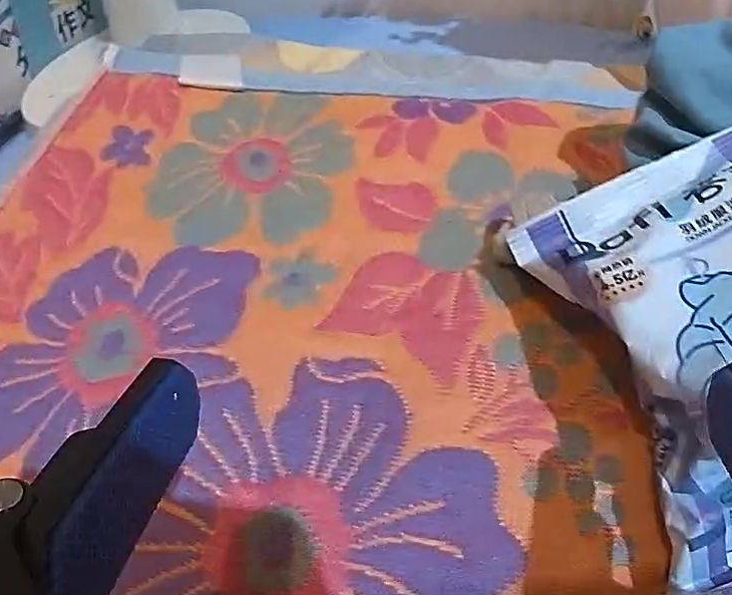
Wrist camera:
In camera coordinates, the spot at (430, 43) has a depth of 0.34 m.
The direct distance between the spot at (171, 497) and the spot at (430, 43) works out to 0.29 m.
For the spot at (63, 274) versus the spot at (171, 497), closer to the camera is the spot at (171, 497).
The direct distance between the spot at (648, 316) and the spot at (396, 50) works out to 0.26 m.
For the spot at (648, 316) versus the spot at (585, 177), closer to the camera is the spot at (648, 316).
